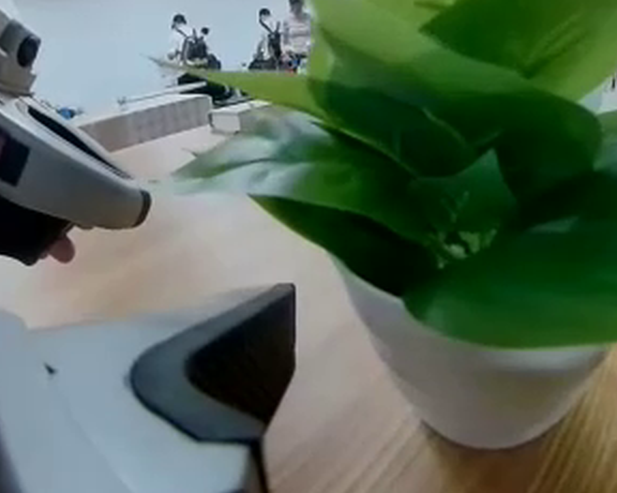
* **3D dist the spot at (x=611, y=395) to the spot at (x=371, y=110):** 155 millimetres
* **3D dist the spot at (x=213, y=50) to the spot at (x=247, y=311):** 6222 millimetres
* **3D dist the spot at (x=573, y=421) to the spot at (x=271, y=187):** 145 millimetres
